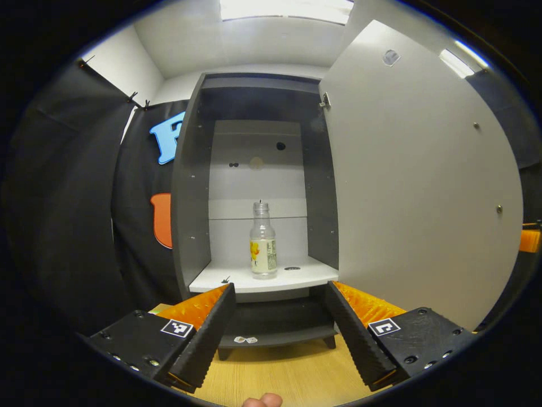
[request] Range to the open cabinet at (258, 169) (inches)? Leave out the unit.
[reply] 24.5
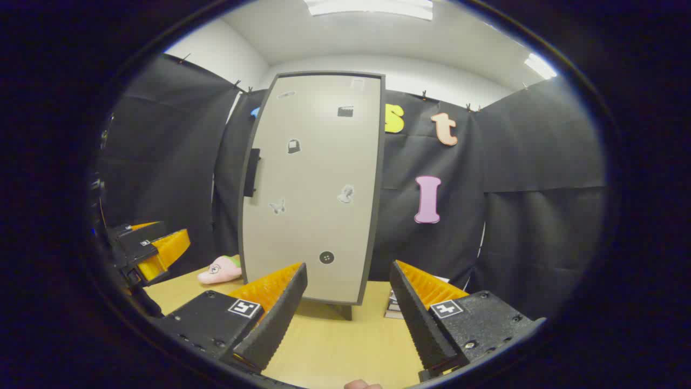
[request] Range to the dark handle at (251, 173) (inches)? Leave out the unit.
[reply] 16.0
